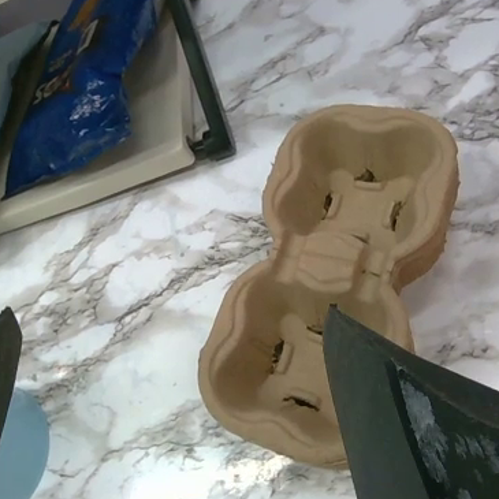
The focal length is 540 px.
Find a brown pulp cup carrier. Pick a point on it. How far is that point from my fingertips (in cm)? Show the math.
Where the fingertips would meet: pixel (169, 326), depth ≈ 14.9 cm
Brown pulp cup carrier: pixel (222, 364), depth ≈ 30.4 cm
Ahead = object depth − fingertip depth = 30.4 − 14.9 = 15.5 cm
Right of the fingertips ≈ 2.4 cm
Down from the fingertips ≈ 4.2 cm
Total distance = √(ahead² + right² + down²) = √(15.5² + 2.4² + 4.2²) = 16.2 cm
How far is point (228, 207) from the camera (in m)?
0.45
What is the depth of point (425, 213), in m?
0.30
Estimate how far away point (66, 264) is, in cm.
49.7
